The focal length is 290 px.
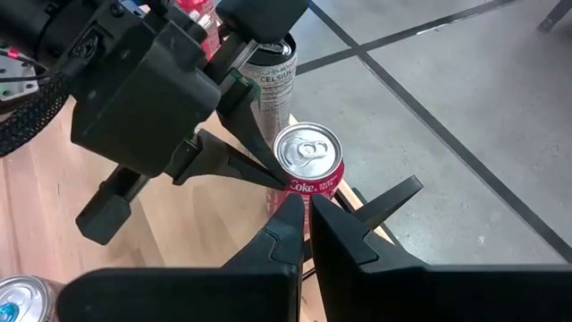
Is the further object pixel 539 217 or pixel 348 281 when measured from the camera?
pixel 539 217

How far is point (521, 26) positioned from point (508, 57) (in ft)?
1.387

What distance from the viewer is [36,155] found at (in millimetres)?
401

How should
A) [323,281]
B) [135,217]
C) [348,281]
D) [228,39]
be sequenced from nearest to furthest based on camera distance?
1. [348,281]
2. [323,281]
3. [228,39]
4. [135,217]

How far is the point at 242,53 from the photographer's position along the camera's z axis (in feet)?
0.560

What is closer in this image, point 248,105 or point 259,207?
point 248,105

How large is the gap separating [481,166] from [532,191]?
23.7cm

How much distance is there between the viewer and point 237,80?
170 mm

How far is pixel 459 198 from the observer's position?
131.5 centimetres

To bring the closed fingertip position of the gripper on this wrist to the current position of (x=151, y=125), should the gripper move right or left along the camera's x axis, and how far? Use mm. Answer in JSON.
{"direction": "left", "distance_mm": 58}

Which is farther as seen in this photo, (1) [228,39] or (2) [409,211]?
(2) [409,211]

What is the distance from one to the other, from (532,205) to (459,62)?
0.966 meters

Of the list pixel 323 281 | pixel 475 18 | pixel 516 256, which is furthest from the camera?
pixel 475 18

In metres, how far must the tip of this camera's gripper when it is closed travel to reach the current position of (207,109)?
0.054

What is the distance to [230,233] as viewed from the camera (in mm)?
312

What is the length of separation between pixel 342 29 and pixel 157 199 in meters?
1.941

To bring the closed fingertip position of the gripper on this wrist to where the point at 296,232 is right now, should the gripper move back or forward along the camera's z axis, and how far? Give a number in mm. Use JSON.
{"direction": "back", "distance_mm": 35}

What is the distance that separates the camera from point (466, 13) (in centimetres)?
211.1

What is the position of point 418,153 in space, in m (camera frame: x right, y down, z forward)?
(0.670, -0.023, 1.437)

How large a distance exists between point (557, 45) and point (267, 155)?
265.8 centimetres

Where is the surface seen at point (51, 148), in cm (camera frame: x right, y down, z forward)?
(-33.0, -1.4, 40.8)

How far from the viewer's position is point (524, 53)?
1891mm

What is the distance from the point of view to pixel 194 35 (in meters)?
0.105

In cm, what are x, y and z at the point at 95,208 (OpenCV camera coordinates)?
(-10.4, 2.8, 15.8)

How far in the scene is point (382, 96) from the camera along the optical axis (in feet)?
5.346

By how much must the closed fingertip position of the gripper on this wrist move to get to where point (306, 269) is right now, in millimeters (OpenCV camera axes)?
(12, 95, 185)

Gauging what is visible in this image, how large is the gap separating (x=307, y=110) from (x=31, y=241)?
1332 millimetres
